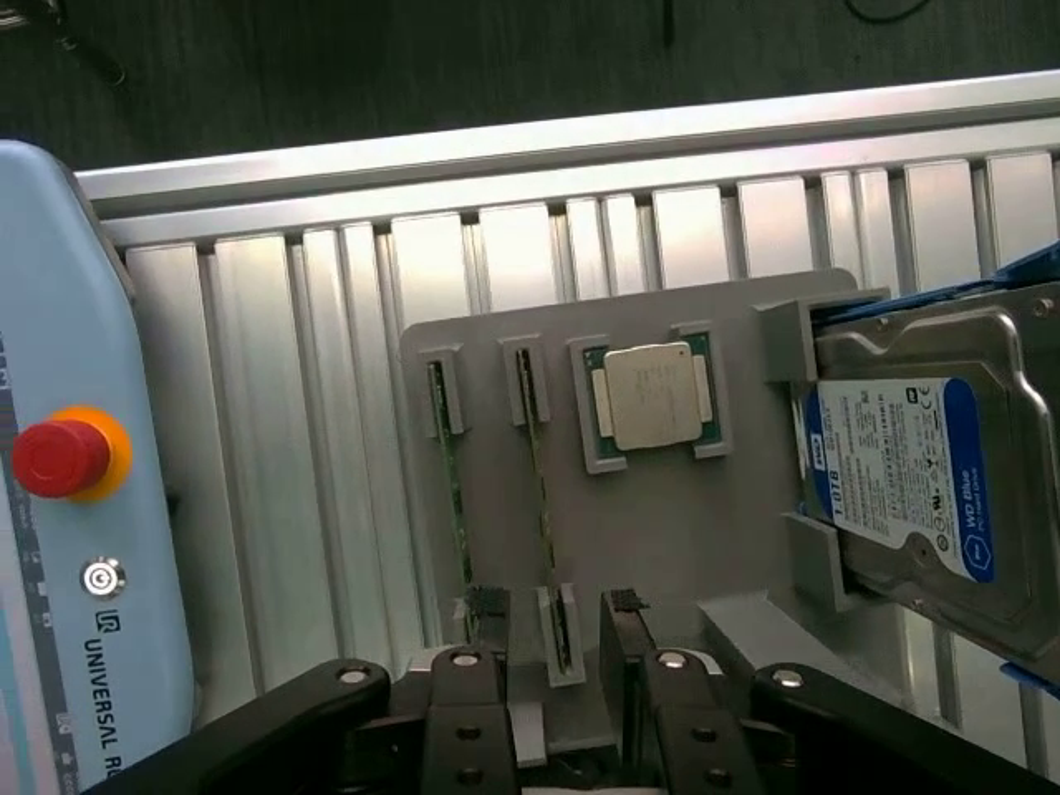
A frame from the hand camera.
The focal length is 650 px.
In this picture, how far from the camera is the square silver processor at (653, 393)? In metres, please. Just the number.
0.278
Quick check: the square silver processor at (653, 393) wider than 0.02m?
Yes.
